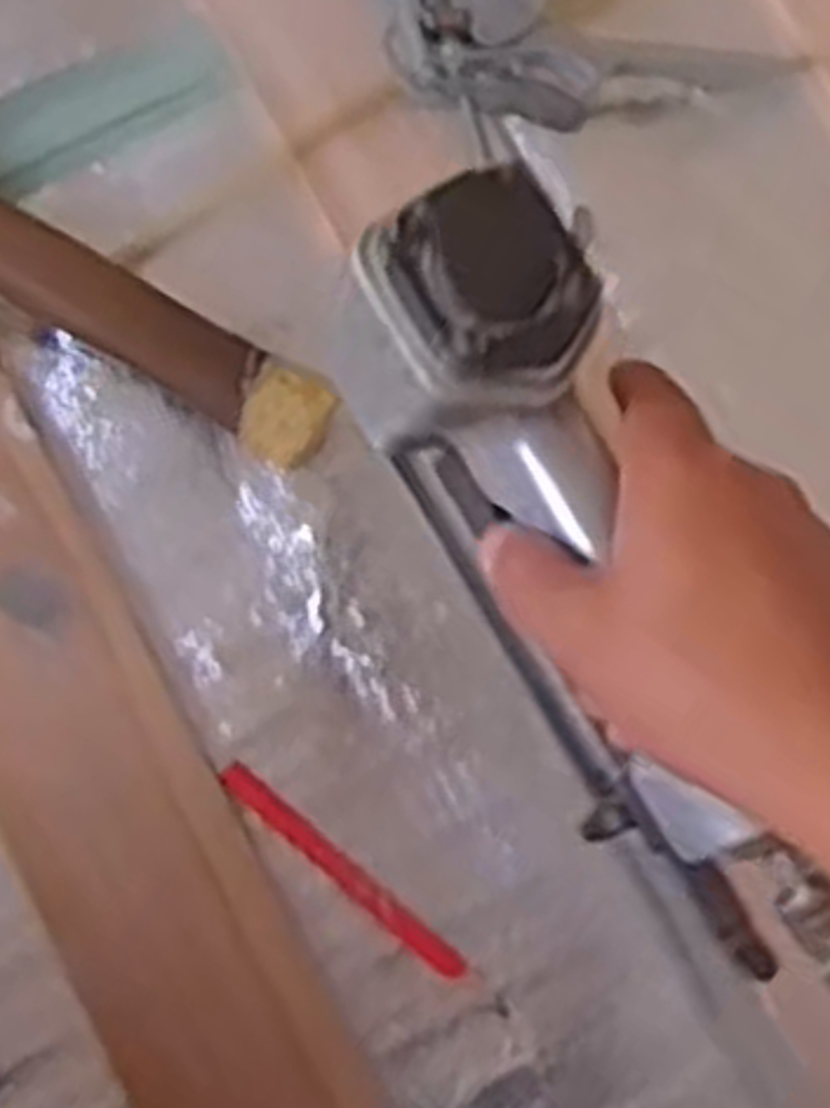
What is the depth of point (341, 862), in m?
0.65
